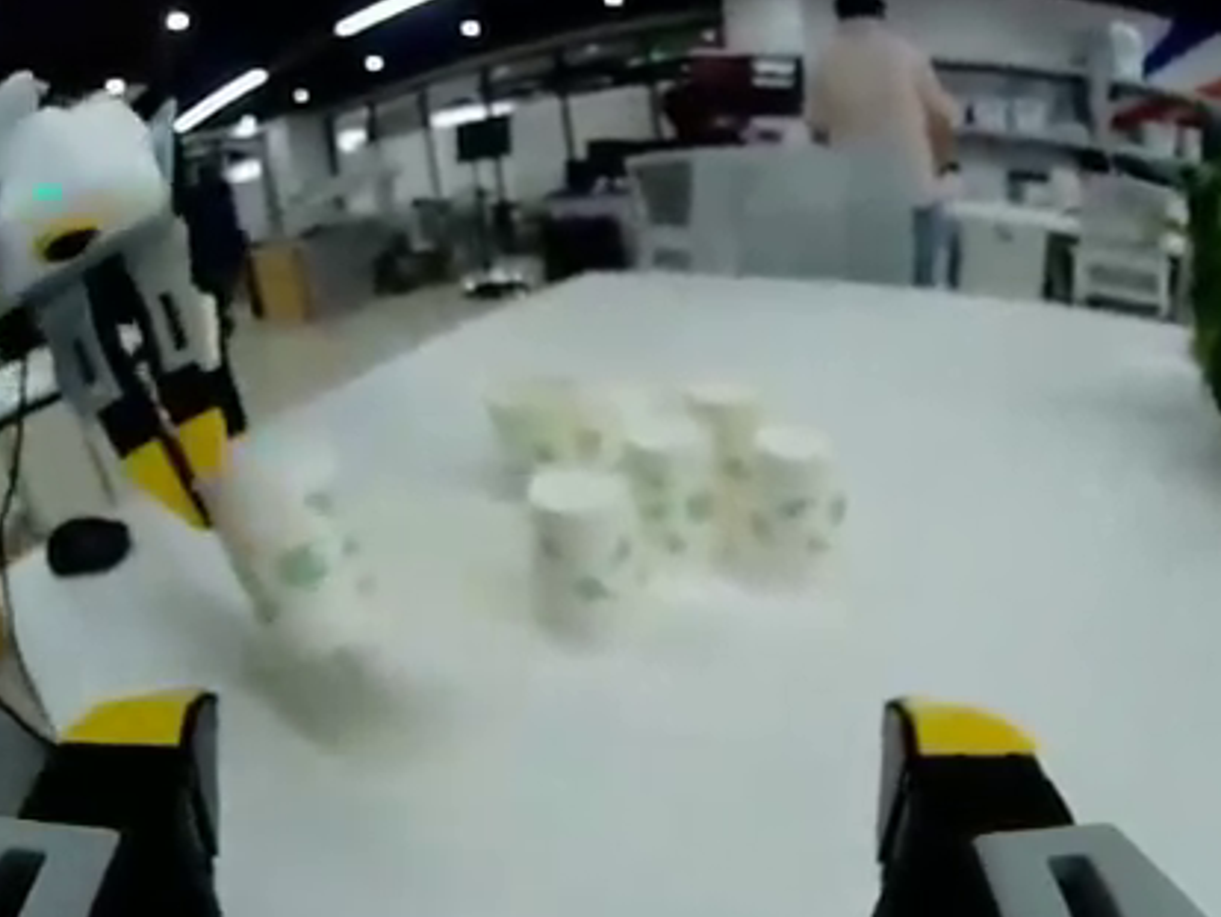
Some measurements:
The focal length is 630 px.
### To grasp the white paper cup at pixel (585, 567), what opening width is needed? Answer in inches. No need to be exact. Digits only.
2

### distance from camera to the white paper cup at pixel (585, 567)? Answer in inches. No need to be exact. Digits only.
12

